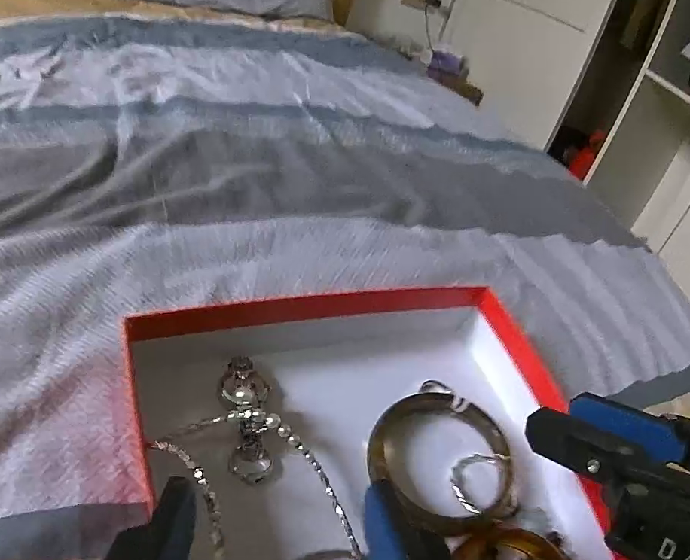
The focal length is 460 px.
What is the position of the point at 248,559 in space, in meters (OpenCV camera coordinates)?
(-0.035, 0.107, 0.152)

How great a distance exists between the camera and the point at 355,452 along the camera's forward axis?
20.5cm

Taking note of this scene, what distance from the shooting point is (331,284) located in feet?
0.95

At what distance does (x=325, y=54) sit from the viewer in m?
0.89

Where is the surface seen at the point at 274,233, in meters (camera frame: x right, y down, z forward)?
(-0.046, -0.032, 0.310)

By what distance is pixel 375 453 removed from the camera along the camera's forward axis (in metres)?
0.20

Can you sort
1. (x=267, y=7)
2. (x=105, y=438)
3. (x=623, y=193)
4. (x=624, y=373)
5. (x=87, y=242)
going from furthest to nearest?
(x=623, y=193) > (x=267, y=7) > (x=624, y=373) > (x=87, y=242) > (x=105, y=438)

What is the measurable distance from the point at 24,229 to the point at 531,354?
318 millimetres

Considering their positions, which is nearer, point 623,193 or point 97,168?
point 97,168

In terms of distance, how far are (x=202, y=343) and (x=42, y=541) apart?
0.368 feet

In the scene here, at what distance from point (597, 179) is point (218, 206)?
4.917 feet

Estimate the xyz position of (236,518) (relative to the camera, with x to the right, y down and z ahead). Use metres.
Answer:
(-0.042, 0.095, 0.164)

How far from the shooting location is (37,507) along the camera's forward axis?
5.26 inches

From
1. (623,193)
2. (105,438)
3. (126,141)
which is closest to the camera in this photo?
(105,438)

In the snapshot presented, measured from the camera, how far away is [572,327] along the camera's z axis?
34.4 centimetres

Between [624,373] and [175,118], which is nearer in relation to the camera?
[624,373]

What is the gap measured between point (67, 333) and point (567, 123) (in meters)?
1.70

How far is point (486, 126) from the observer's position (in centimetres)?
74.9

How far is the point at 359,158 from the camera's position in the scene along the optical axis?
454 millimetres

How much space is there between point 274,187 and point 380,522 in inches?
11.91

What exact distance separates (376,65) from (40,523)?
99.3cm

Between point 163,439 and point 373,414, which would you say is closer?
point 163,439

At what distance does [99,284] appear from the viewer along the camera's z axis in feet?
0.77
